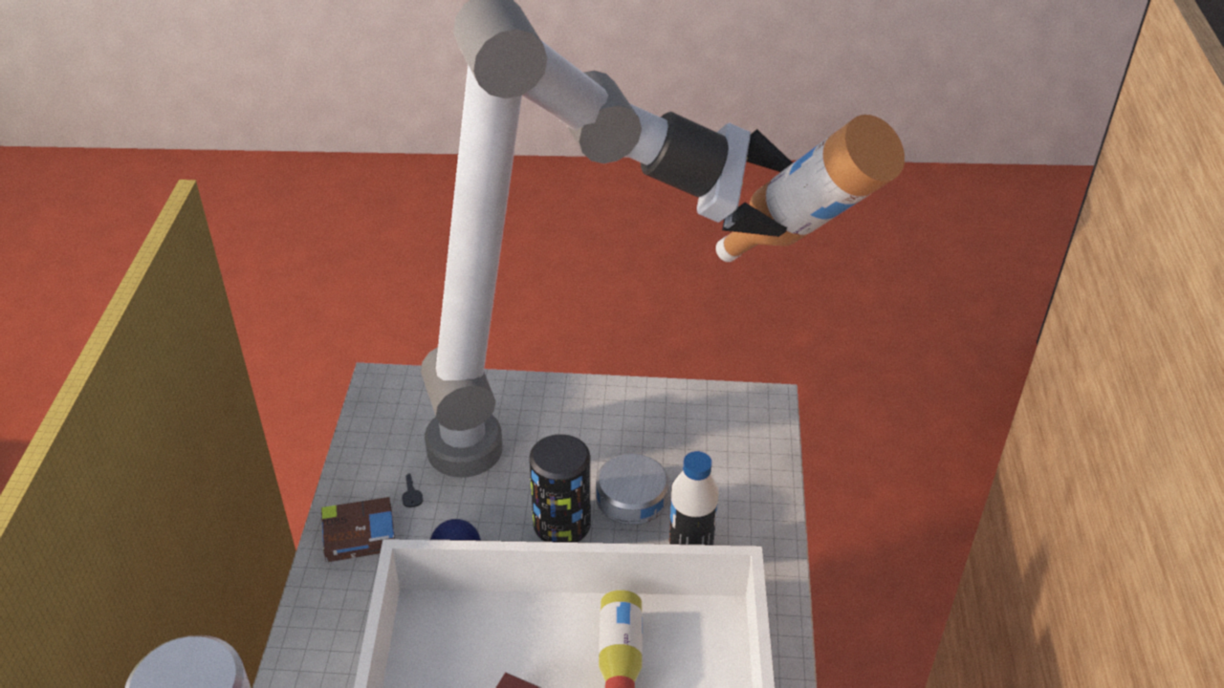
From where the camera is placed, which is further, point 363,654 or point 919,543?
point 919,543

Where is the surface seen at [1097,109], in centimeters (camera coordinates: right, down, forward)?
(138.5, -67.0, 349.5)

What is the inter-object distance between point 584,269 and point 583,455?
195.2cm

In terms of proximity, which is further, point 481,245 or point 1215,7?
point 1215,7

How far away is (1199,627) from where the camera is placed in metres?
1.033

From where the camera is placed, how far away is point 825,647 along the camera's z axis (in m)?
2.392

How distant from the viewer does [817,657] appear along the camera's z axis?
237.5cm

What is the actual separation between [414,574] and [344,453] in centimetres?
23.3

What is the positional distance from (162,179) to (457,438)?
245.6cm

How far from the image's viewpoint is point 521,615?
1.311 m

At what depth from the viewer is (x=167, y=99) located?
11.618 ft

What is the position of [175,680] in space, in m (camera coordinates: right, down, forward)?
(-0.278, 0.215, 0.779)

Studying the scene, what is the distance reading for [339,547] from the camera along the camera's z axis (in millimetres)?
1355

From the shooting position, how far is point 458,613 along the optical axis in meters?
1.312

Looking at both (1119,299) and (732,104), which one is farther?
(732,104)

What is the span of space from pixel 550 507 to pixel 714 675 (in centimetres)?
24.9

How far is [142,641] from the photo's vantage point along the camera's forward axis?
1347 millimetres
